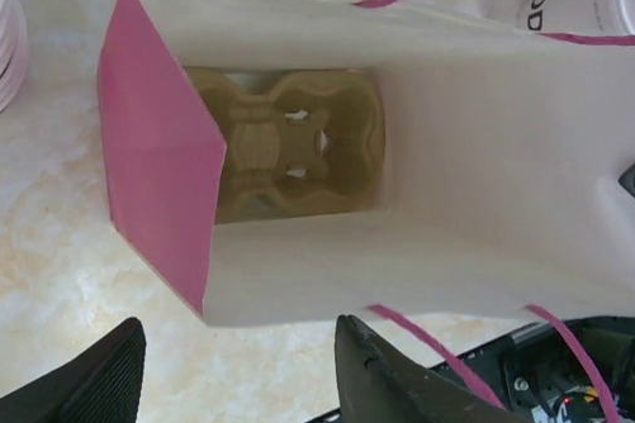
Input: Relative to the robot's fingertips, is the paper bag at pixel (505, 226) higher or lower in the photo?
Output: higher
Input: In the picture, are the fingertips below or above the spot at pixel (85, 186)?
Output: below
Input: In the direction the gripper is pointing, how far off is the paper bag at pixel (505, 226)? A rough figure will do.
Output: about 123 millimeters
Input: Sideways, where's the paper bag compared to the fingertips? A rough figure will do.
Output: 144 millimeters to the right
